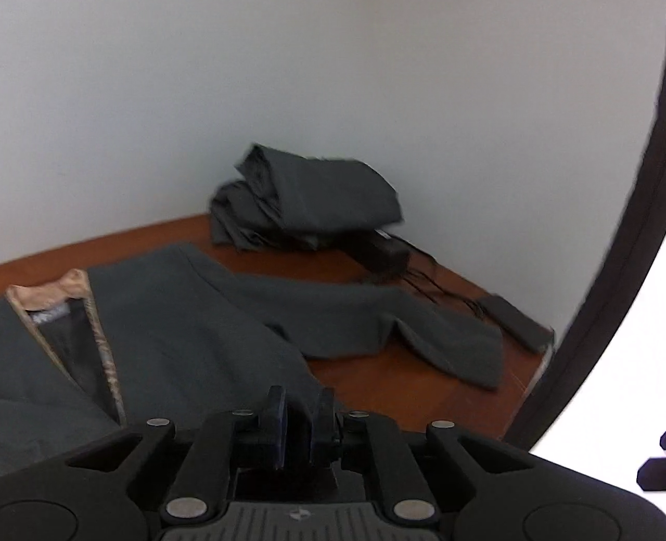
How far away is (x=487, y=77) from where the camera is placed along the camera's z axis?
65.0cm

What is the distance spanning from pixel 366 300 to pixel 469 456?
18.82 inches

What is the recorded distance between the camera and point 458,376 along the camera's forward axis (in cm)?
48.9

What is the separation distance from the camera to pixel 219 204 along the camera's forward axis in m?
0.762

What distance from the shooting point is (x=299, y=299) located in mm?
497

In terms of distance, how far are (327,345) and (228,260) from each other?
0.260m

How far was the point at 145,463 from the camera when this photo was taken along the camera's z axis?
0.067 meters

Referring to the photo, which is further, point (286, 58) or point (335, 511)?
point (286, 58)

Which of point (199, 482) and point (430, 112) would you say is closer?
point (199, 482)

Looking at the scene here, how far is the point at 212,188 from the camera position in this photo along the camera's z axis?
785 mm

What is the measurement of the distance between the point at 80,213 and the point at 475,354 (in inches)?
27.10

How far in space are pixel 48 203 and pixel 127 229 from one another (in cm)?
17.4

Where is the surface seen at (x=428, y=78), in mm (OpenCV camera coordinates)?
(205, -405, 732)

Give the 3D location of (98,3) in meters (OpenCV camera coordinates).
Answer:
(-0.356, -0.438, 0.422)

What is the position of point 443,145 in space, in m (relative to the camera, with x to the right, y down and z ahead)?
(0.229, -0.259, 0.756)

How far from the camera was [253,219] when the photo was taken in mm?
672

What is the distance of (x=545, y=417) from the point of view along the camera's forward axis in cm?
83.4

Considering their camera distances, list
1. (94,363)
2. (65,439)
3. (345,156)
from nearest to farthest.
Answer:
(65,439), (94,363), (345,156)

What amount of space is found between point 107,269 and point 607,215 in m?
0.823

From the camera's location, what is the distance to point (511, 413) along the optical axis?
45.0 cm

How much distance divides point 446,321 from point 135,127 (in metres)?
0.613

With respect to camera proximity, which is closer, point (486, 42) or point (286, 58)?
point (486, 42)

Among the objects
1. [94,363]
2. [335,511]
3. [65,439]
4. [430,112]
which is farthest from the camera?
[430,112]
